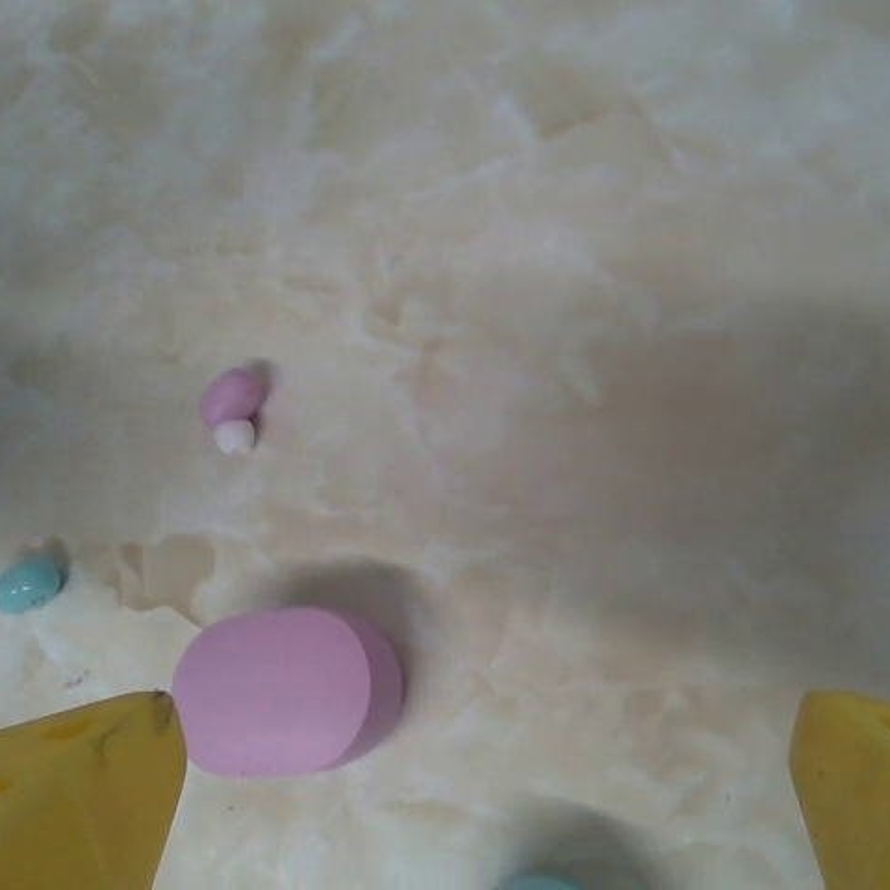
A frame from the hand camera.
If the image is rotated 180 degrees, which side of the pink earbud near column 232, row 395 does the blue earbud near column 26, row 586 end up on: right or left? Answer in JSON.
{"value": "right"}
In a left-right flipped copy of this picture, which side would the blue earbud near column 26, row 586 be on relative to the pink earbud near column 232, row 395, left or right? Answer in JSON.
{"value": "right"}
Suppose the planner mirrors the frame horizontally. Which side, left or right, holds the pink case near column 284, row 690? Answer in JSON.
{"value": "right"}
